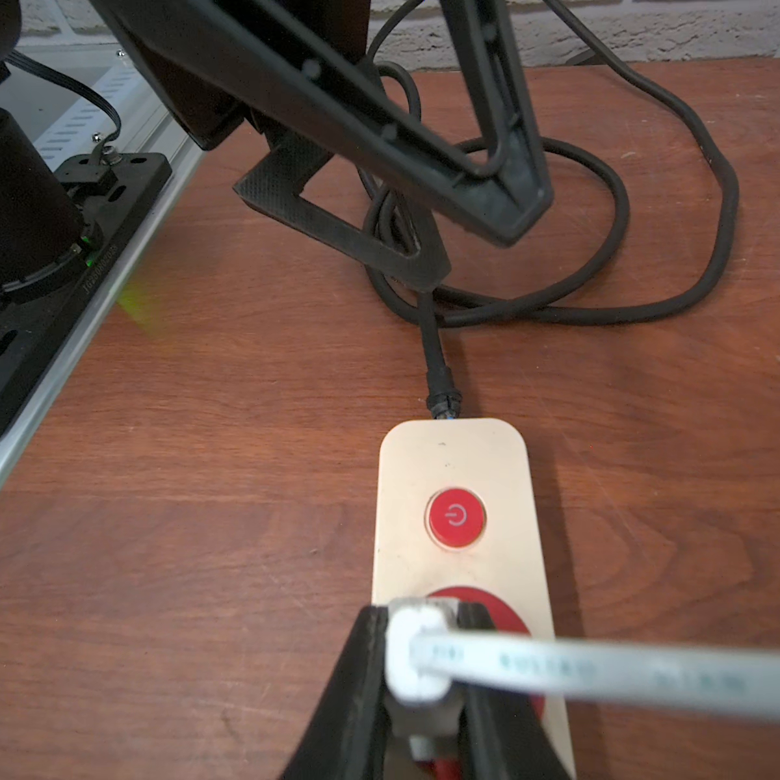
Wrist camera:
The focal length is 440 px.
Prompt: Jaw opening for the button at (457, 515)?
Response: Roughly 1.6 cm.

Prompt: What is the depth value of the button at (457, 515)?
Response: Roughly 12.5 cm.

